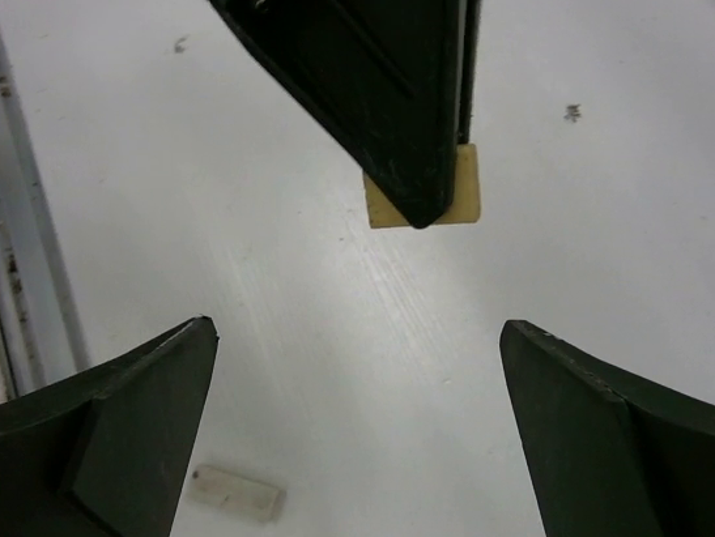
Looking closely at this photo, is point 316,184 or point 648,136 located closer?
point 316,184

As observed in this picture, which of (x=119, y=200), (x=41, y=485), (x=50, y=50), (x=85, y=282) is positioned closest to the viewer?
(x=41, y=485)

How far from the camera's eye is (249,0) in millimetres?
124

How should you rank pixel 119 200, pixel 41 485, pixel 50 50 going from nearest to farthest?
pixel 41 485
pixel 119 200
pixel 50 50

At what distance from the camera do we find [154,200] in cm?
39.3

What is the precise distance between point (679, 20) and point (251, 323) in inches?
20.36

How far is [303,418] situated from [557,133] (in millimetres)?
320

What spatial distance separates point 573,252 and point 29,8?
0.52m

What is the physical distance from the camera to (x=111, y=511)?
9.0 cm

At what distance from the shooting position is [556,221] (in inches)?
16.26

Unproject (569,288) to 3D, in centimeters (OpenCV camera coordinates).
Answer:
(16.1, 1.5, 39.2)

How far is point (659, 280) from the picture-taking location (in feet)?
1.31

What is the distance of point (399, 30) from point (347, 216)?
276 mm

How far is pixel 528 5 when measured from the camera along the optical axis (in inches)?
19.84

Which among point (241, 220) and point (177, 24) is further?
point (177, 24)

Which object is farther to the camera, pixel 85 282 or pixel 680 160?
pixel 680 160

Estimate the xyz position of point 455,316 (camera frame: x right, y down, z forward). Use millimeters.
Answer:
(71, 35, 376)

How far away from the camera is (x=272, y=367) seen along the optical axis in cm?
35.3

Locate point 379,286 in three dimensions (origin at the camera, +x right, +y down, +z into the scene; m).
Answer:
(0.016, 0.013, 0.381)

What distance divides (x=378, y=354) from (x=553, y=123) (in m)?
0.26

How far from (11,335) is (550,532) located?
1.200ft

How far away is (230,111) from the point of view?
429 millimetres

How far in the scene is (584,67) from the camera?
47.8 cm
